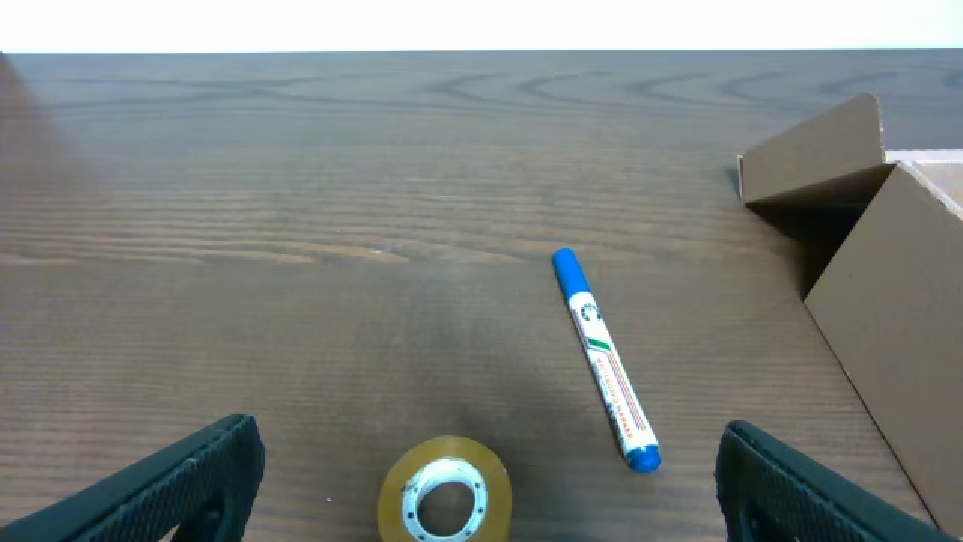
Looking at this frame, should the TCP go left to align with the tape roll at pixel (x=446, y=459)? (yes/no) yes
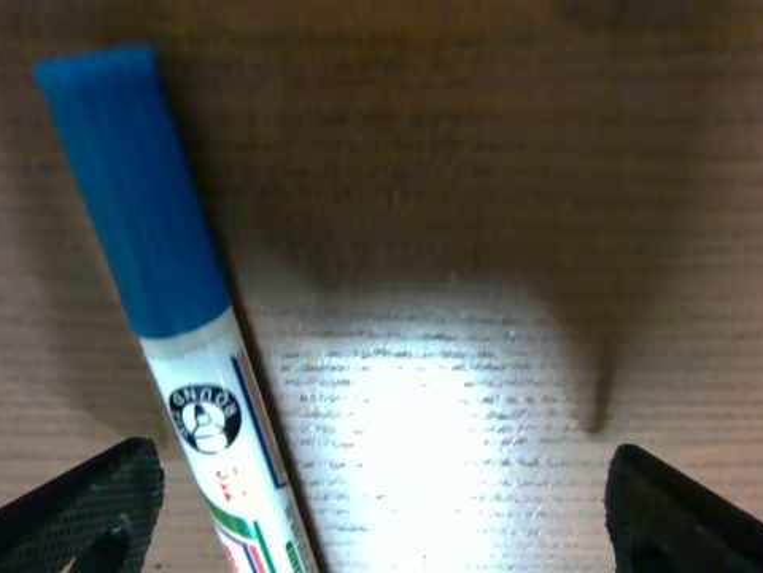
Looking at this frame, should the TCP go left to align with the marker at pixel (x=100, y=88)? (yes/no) yes
